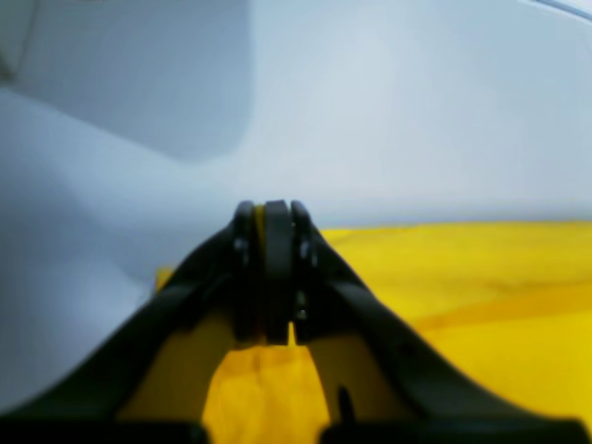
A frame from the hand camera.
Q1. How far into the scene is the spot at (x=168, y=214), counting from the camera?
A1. 23.1 centimetres

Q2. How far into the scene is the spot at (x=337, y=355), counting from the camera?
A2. 7.9 centimetres

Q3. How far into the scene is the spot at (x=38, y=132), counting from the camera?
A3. 23.6 centimetres

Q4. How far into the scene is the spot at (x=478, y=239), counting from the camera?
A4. 25.9 centimetres

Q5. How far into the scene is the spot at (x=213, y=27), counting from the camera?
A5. 29.4 centimetres

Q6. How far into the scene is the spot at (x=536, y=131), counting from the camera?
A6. 31.8 centimetres

